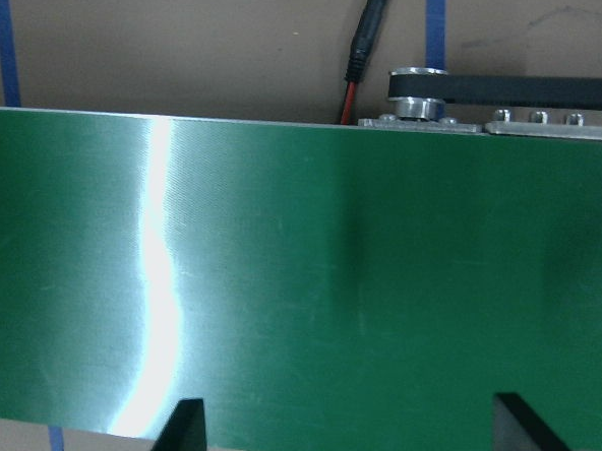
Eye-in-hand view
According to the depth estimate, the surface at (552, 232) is 18.7 centimeters from the camera.
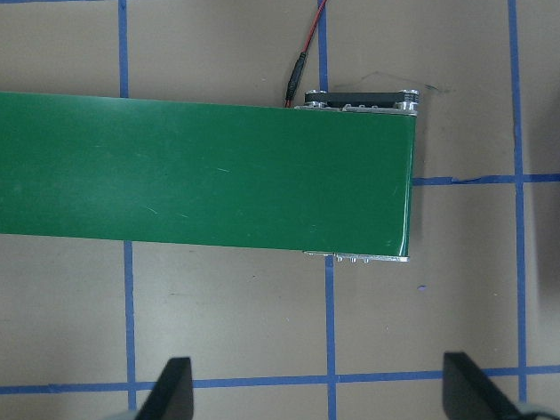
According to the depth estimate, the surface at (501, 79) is 50.7 centimeters from the camera.
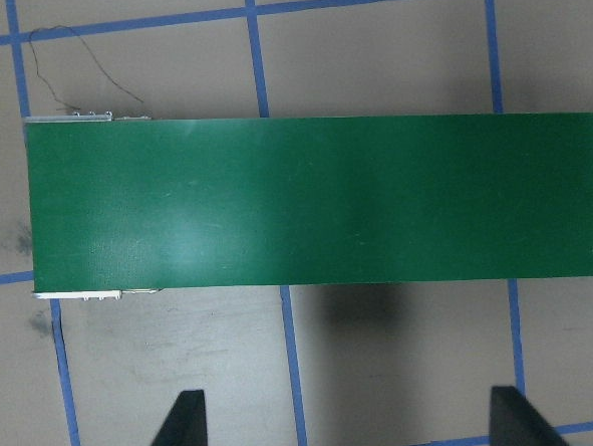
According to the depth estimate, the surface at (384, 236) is 41.8 centimeters from the camera.
